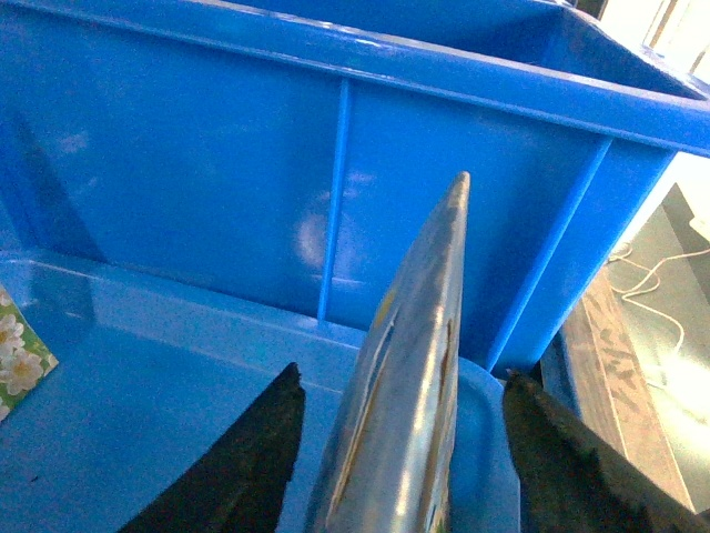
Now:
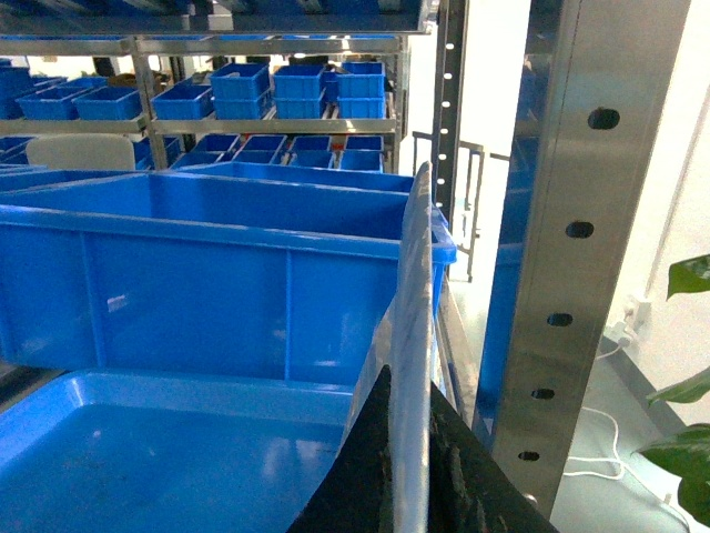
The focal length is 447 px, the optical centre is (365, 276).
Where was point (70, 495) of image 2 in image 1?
out of view
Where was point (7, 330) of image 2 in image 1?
out of view
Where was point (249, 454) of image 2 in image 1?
hidden
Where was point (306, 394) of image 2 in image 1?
[349, 349]
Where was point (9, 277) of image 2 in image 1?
out of view
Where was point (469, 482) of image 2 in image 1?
on the gripper
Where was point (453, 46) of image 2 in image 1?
out of view
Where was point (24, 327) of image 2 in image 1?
out of view
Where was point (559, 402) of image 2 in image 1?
out of view
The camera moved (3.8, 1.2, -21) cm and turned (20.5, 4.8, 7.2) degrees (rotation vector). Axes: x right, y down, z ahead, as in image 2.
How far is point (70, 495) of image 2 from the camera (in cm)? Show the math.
Same point in image 1: out of view, so can't triangulate
Estimated depth ≈ 33.2 cm
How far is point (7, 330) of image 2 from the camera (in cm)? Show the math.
Same point in image 1: out of view, so can't triangulate
Estimated depth ≈ 44.7 cm
